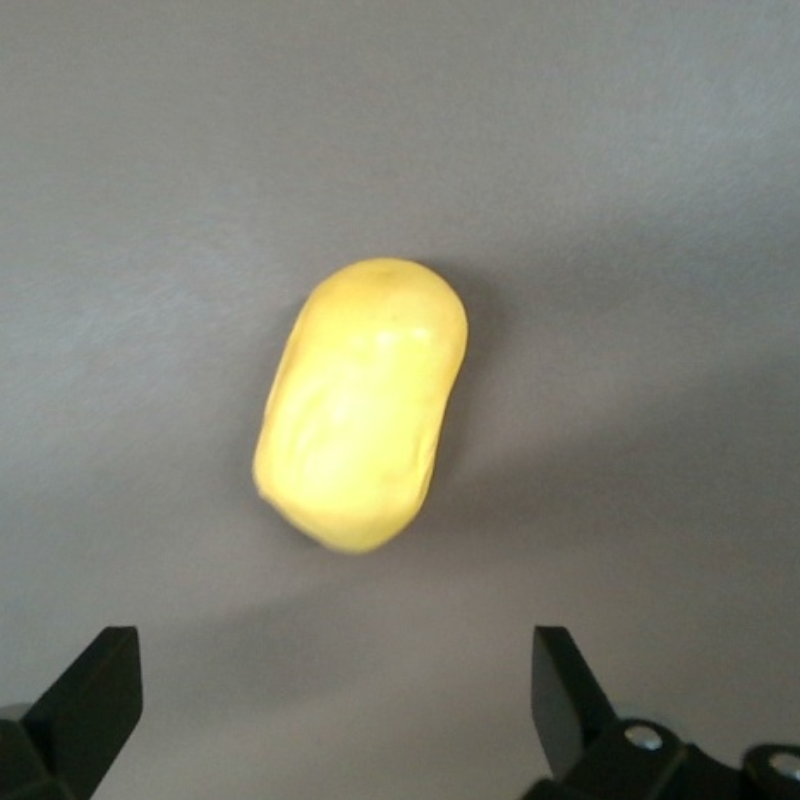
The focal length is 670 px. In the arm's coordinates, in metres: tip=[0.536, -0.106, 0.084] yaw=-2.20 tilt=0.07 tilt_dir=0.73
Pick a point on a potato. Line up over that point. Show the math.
Potato: at (376, 347)
Where the gripper would land: (368, 567)
Error right in the picture: about 0.008 m
Error up in the picture: about 0.081 m
Picture right, in the arm's axes = (cos(yaw), sin(yaw)) = (cos(-2.20), sin(-2.20)) = (-0.589, -0.808)
Picture up, in the arm's axes = (-sin(yaw), cos(yaw)) = (0.808, -0.589)
Move = error right * picture right + error up * picture up = 0.008 * (-0.589, -0.808) + 0.081 * (0.808, -0.589) = (0.061, -0.054) m
Goal = tip + move = (0.536, -0.106) + (0.061, -0.054) = (0.597, -0.160) m
Length of the move = sqrt(0.061^2 + (-0.054)^2) = 0.081 m
Lined up to begin with (within 0.02 m)? 0.081 >= 0.02, so no
